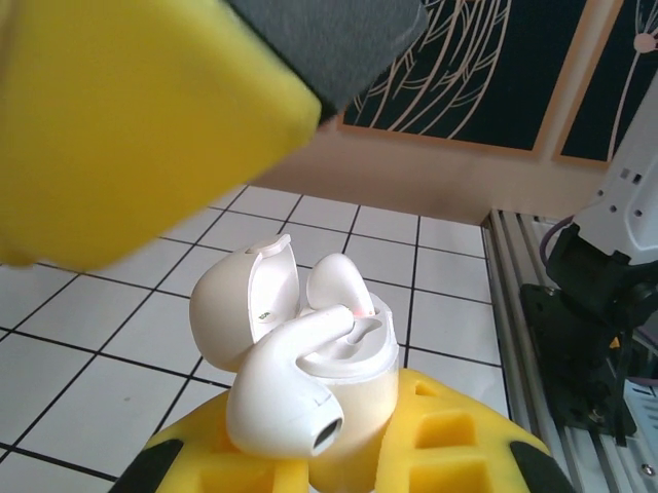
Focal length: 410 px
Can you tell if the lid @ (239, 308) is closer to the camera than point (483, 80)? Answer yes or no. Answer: yes
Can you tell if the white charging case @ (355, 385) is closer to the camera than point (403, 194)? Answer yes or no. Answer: yes
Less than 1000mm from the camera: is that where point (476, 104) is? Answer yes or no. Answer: yes
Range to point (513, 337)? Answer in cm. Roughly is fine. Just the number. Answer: 46
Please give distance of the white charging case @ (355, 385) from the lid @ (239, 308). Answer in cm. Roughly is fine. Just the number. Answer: 2
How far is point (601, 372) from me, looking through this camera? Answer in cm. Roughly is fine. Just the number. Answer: 41
